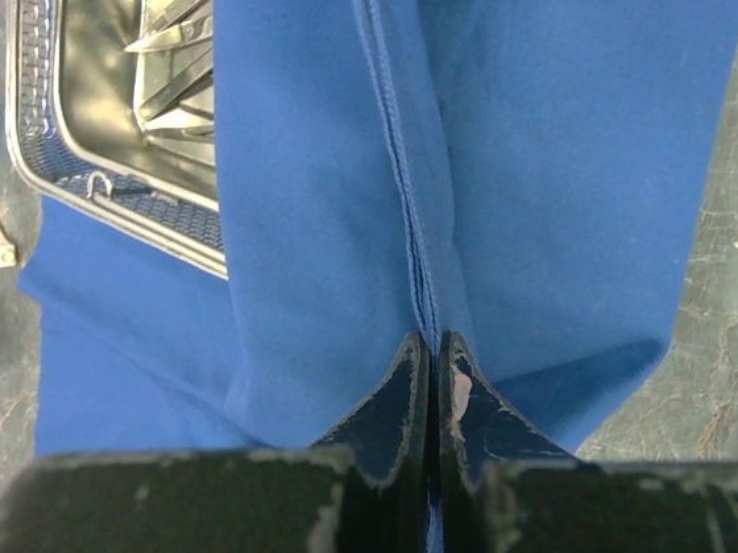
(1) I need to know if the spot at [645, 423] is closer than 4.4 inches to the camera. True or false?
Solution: False
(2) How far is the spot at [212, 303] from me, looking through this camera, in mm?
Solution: 360
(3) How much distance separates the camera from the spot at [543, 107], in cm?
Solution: 19.7
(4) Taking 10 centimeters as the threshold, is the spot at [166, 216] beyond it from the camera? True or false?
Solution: True
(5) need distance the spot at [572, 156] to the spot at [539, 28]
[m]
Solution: 0.046
